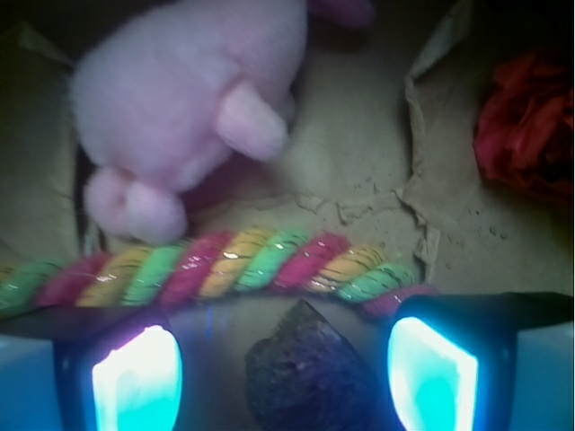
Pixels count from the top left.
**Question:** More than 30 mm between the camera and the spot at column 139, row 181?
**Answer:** yes

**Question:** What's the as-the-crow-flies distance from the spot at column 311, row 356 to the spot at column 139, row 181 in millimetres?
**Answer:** 56 mm

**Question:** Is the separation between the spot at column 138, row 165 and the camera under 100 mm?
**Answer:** yes

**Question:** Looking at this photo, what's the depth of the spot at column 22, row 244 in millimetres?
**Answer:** 80 mm

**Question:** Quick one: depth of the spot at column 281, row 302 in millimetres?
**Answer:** 89 mm

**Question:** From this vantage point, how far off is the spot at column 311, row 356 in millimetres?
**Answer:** 67 mm

